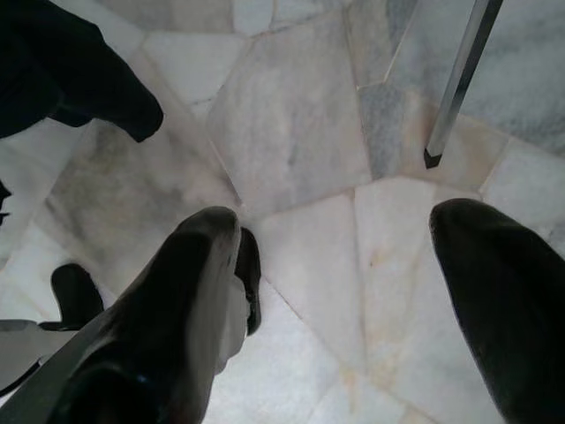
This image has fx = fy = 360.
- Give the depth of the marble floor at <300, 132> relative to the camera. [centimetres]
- Approximately 64.5 cm.
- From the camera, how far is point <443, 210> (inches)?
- Approximately 3.8 in.
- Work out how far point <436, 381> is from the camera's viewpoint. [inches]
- Approximately 26.3 in.
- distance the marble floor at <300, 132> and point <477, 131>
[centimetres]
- Approximately 32.0 cm.
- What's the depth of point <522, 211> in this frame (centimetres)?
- Approximately 65.5 cm.
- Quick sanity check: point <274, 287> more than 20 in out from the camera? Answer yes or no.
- Yes.
